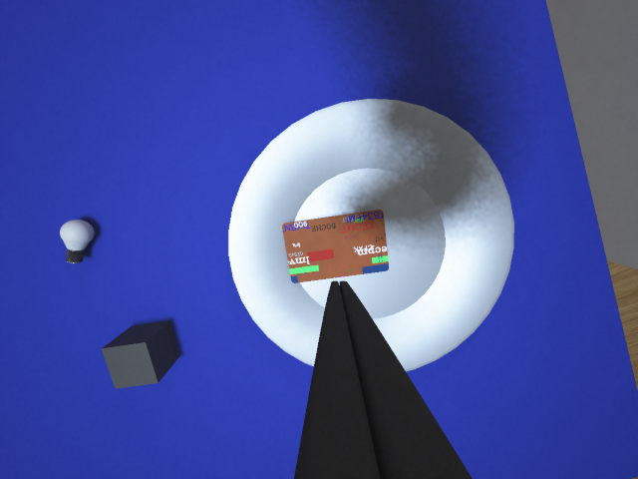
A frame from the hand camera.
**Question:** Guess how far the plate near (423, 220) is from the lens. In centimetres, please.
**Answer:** The plate near (423, 220) sits about 24.7 centimetres away.

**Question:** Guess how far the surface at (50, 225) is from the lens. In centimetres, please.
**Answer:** The surface at (50, 225) sits about 25.8 centimetres away.

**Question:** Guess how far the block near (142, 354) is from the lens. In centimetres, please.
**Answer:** The block near (142, 354) sits about 24.0 centimetres away.

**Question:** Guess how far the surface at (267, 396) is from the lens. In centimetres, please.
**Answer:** The surface at (267, 396) sits about 28.9 centimetres away.

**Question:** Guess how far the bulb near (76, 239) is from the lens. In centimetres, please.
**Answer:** The bulb near (76, 239) sits about 24.0 centimetres away.

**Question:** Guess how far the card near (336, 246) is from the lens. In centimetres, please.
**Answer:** The card near (336, 246) sits about 24.9 centimetres away.

